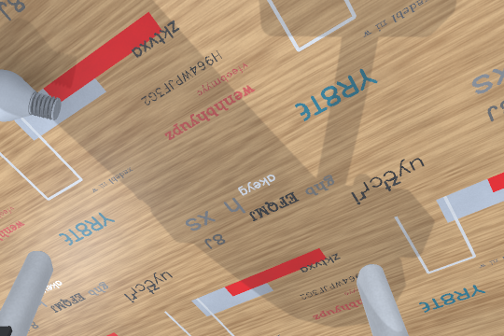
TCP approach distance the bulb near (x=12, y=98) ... 3.3 inches
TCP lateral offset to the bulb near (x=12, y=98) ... Left 3.7 inches
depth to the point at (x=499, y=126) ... 8.9 inches
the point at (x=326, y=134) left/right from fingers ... Right 2.4 inches
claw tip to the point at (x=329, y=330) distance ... 8.0 inches
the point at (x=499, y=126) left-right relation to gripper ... Right
